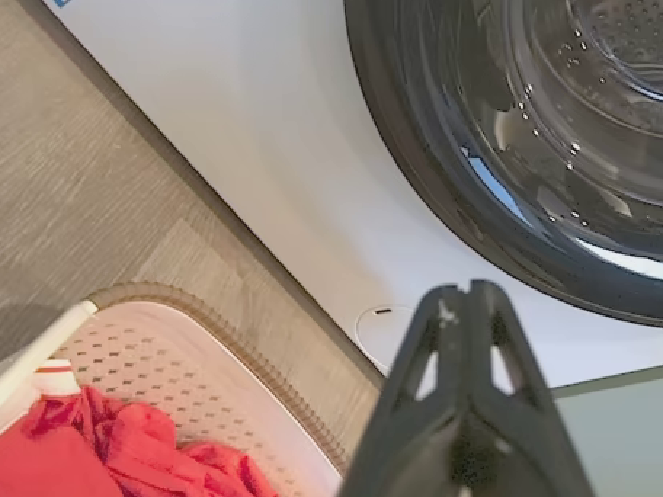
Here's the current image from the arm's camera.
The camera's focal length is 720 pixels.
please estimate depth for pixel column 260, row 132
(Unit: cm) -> 59.6 cm.
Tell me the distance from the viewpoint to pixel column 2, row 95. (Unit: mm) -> 577 mm.
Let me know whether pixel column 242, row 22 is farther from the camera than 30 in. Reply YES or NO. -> NO.
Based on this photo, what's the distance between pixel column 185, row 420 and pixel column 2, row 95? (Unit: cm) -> 27.6 cm.
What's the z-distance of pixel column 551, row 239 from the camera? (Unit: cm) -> 51.5 cm.
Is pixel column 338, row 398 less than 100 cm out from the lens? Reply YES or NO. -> YES.
